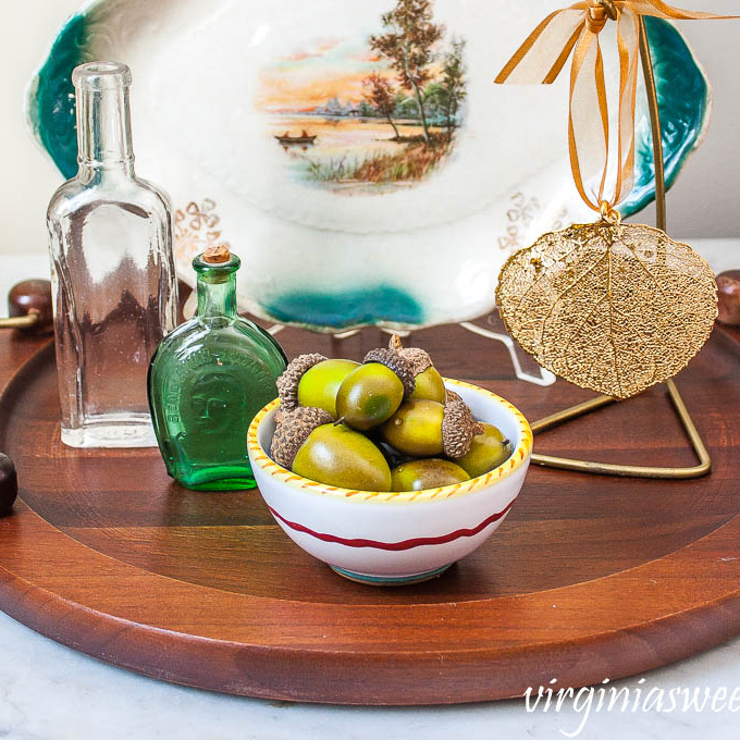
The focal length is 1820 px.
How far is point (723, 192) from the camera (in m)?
1.069
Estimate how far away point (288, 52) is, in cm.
81.5
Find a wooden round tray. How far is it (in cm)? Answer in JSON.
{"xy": [439, 629], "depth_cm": 62.7}
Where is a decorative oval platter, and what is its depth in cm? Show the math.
Position in the image: (353, 91)
Edges: (42, 70), (706, 113)
Span in pixels = √((706 − 42)² + (113 − 70)²) = 665 px
True span ≈ 29.9 cm
Depth = focal length × true span ÷ span in pixels = 1820 × 29.9 ÷ 665 = 81.8 cm
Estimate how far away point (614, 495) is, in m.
0.728
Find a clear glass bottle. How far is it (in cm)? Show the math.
Position in the image: (107, 273)
Edges: (107, 61), (110, 446)
Span in pixels = √((110 − 107)² + (446 − 61)²) = 385 px
True span ≈ 16.1 cm
Depth = focal length × true span ÷ span in pixels = 1820 × 16.1 ÷ 385 = 76.1 cm
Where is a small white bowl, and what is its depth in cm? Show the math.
Position in the image: (394, 516)
Edges: (276, 520), (522, 483)
Span in pixels = √((522 − 276)² + (520 − 483)²) = 249 px
True span ≈ 8.7 cm
Depth = focal length × true span ÷ span in pixels = 1820 × 8.7 ÷ 249 = 63.6 cm
